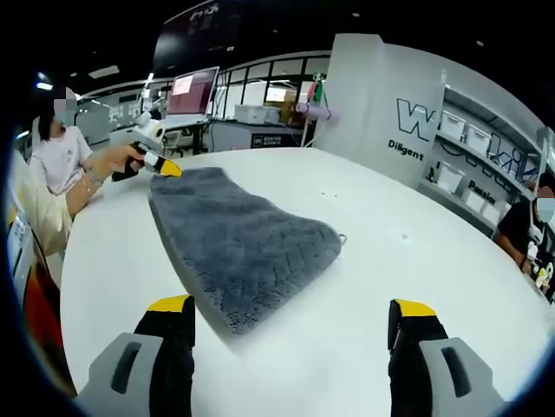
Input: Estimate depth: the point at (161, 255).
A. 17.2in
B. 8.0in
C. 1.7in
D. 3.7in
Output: B.
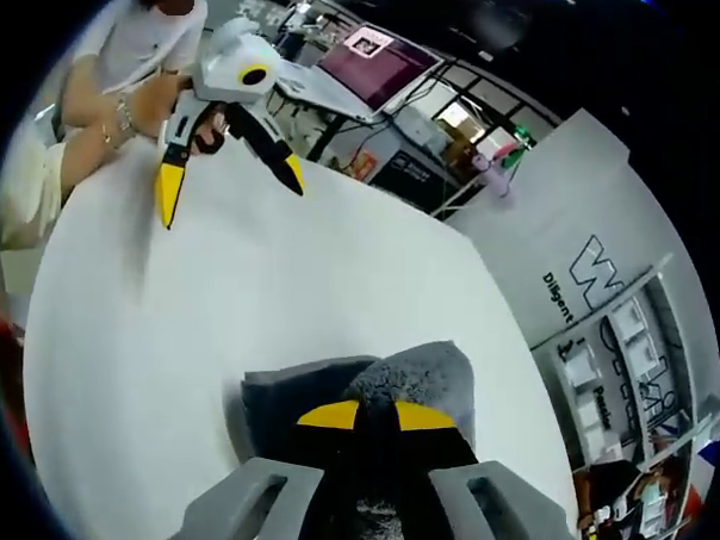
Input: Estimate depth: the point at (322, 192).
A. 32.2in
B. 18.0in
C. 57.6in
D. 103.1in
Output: B.
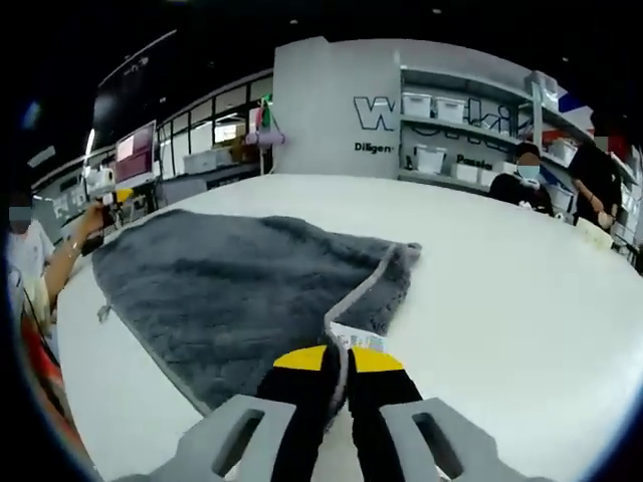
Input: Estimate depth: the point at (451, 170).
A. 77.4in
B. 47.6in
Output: A.
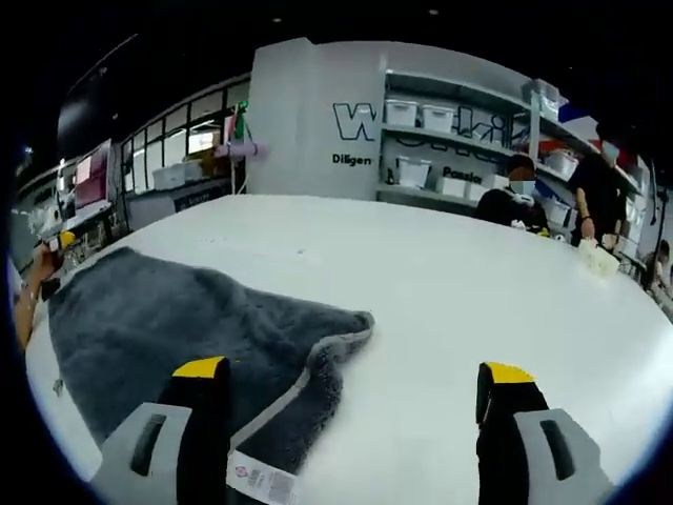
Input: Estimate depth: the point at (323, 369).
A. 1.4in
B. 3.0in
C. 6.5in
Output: C.
